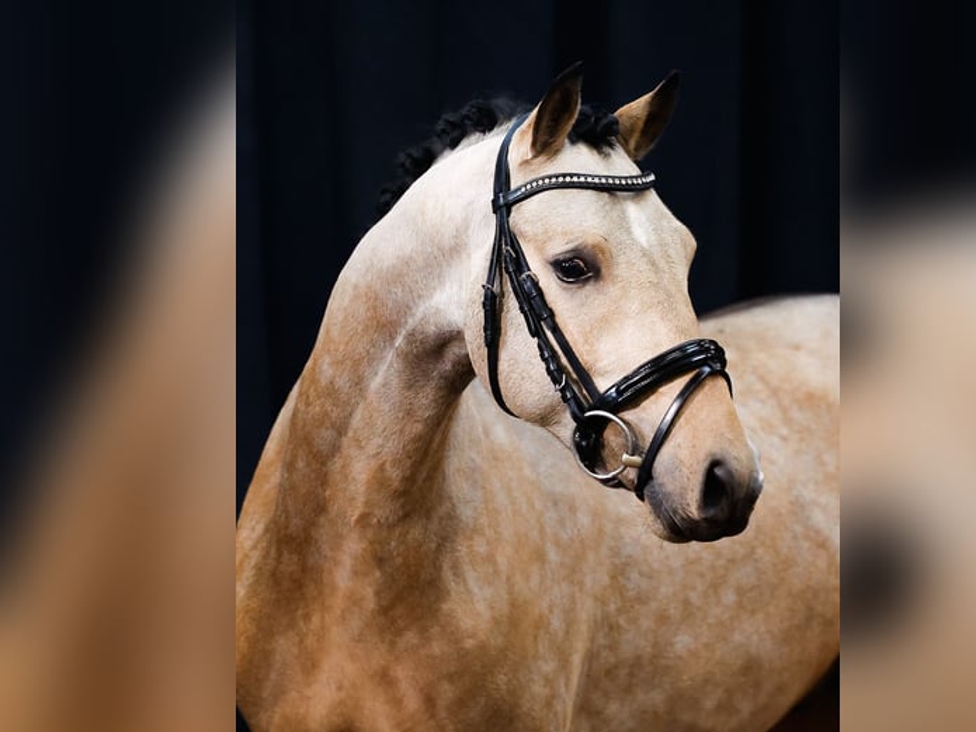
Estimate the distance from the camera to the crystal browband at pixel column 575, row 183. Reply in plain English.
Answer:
The distance between the lens and the crystal browband at pixel column 575, row 183 is 2.10 metres.
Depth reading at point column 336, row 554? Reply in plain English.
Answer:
The camera is separated from point column 336, row 554 by 2.28 metres.
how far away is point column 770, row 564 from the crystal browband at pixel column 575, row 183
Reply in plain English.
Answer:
Between the crystal browband at pixel column 575, row 183 and point column 770, row 564, the distance is 0.92 metres.
